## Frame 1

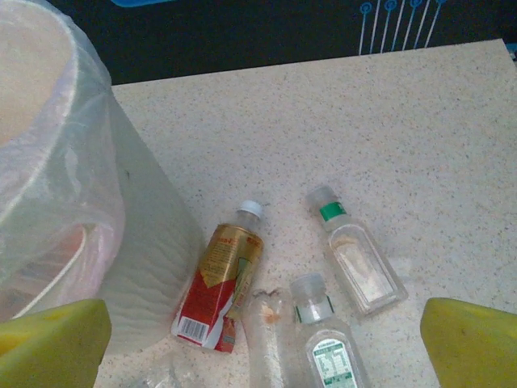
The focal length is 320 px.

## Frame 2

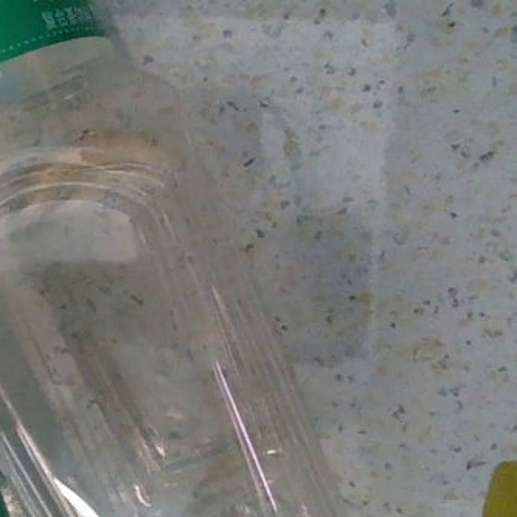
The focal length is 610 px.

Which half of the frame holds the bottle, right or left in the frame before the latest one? right
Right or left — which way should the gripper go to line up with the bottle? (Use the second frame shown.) left
